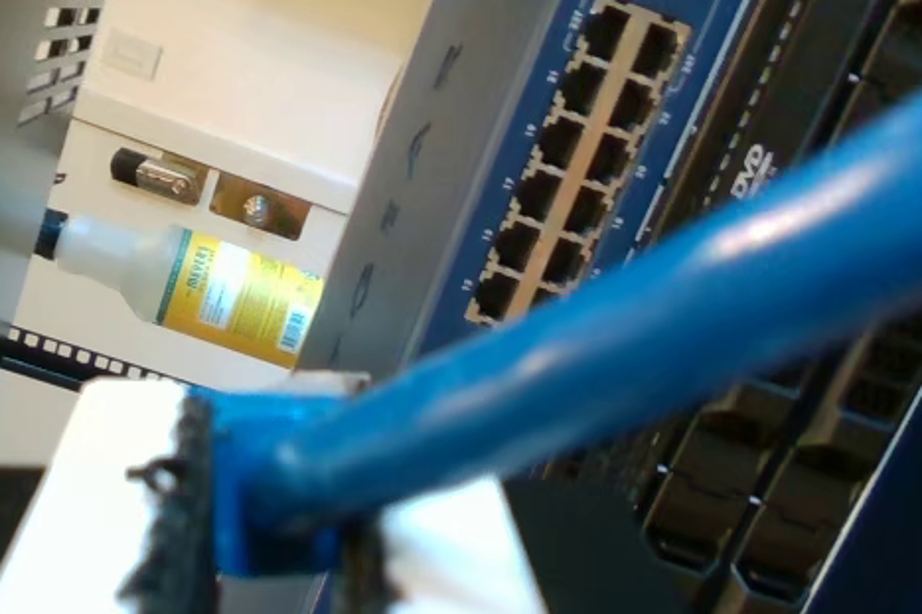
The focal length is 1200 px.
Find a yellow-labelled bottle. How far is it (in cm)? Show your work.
Location: (182, 279)
Endpoints: (160, 325), (191, 231)
Size in the image = √((191 - 160)² + (325 - 231)²) = 99 px
True size ≈ 6.6 cm
Depth = focal length · true size / size in the image = 1200 · 6.6 / 99 = 80.0 cm
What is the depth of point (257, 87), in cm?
268.4
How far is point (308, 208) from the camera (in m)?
2.773
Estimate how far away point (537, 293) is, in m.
0.326
